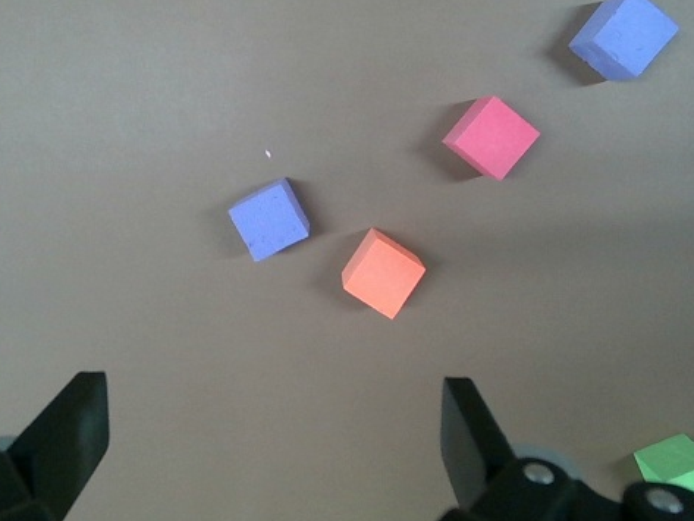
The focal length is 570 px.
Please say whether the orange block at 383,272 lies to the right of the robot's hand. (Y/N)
Y.
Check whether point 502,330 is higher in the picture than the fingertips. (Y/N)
Y.
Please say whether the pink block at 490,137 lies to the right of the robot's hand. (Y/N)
Y.
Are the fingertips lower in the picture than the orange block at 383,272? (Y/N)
Y.
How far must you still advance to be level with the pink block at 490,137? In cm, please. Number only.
39.7
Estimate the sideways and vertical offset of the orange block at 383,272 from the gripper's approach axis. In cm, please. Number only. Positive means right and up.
(8.2, -5.5)
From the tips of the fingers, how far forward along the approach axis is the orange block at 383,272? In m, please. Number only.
0.405
